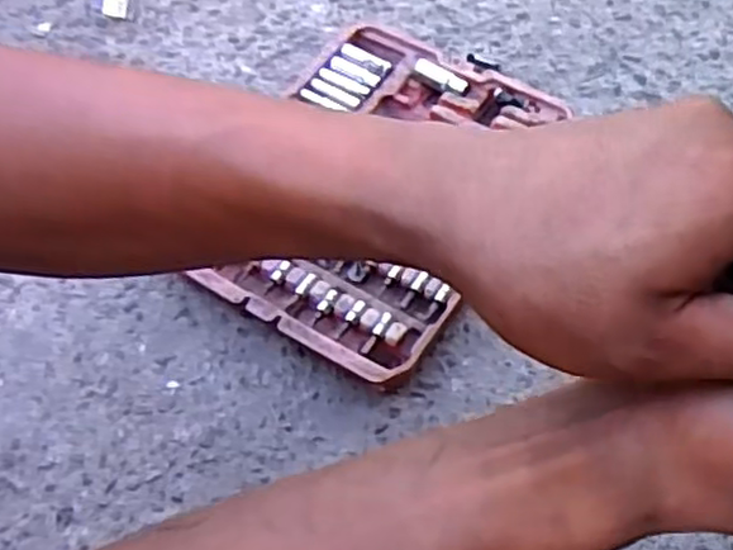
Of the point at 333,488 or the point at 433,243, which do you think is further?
the point at 333,488

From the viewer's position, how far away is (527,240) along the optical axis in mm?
234

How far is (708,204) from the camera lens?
213mm

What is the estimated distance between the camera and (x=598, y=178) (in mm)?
228

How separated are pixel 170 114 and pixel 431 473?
0.15 m

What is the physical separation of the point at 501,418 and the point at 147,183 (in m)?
0.15

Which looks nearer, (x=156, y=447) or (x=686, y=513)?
(x=686, y=513)

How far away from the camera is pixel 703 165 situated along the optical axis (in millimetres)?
217

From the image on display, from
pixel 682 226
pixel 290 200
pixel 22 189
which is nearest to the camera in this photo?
pixel 682 226

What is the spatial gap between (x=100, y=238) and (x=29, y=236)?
1.10 inches

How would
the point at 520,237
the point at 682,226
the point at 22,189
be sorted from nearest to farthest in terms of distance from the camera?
the point at 682,226 < the point at 520,237 < the point at 22,189

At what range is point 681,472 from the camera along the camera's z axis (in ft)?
0.79

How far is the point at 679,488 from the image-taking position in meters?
0.24

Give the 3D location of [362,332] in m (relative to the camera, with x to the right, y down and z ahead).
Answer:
(-0.001, 0.045, 0.623)

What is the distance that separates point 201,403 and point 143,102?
37.4cm

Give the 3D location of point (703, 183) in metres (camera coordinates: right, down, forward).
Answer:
(0.093, -0.025, 0.215)

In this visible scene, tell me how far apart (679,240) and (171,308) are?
535 mm

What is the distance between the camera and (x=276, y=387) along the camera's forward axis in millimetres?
638

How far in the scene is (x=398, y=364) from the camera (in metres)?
0.61

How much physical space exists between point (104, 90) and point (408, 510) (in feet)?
0.60

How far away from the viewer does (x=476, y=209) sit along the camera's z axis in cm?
24.4

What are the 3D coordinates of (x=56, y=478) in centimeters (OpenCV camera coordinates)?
(-22.4, 15.1, 62.6)

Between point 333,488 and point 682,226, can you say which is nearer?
point 682,226
